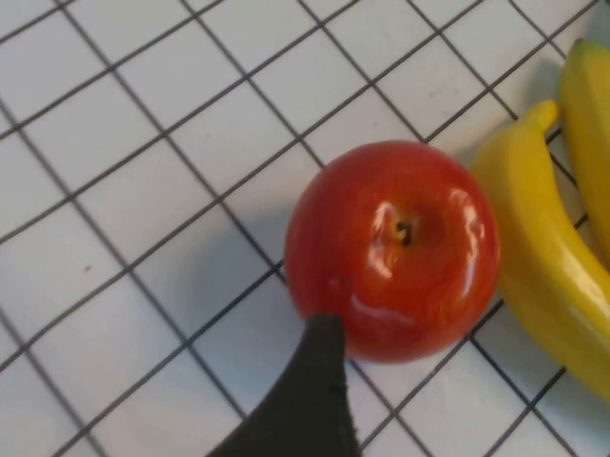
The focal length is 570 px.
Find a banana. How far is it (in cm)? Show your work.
Pixel: (554, 283)
Endpoints: (507, 126), (585, 384)
Apparent size = √((585 − 507)² + (384 − 126)²) = 270 px
Real size ≈ 11.1 cm
Distance from the camera = focal length × real size / apparent size = 570 × 11.1 / 270 = 23.4 cm
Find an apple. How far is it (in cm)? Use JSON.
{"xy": [393, 245], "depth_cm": 17.7}
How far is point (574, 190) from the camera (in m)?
0.27
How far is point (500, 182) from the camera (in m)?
0.23
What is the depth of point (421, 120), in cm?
27.5
